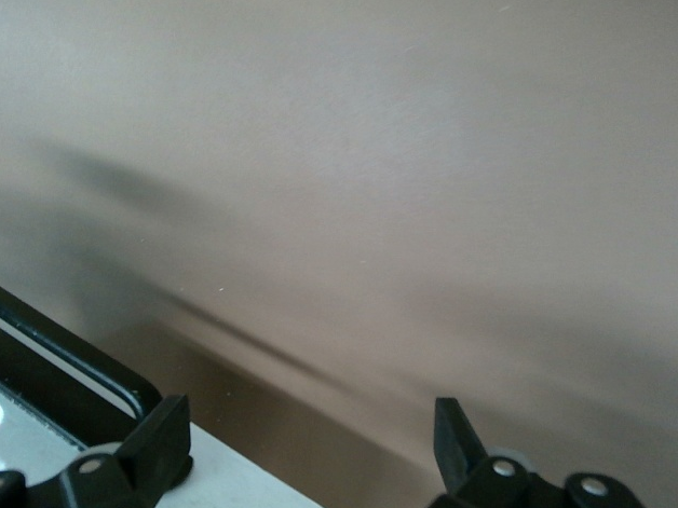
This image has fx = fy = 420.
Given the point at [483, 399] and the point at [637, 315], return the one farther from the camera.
the point at [483, 399]
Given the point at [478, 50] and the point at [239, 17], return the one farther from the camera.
the point at [239, 17]
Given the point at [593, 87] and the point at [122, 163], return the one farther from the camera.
the point at [122, 163]
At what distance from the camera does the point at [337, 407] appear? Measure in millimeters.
319 mm
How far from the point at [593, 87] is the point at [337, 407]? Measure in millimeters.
274 mm
